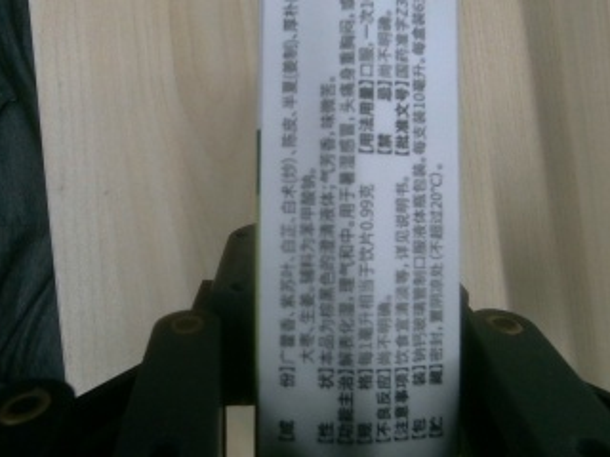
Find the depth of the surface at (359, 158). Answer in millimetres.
I'd estimate 67 mm.

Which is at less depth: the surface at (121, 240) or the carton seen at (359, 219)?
The carton seen at (359, 219) sits closer.

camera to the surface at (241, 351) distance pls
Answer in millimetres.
Roughly 76 mm.

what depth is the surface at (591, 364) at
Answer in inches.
I'd say 6.4 in.

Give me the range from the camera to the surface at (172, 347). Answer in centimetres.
6.6 cm from the camera.

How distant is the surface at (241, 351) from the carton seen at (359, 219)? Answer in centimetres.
Estimated: 3.3 cm.

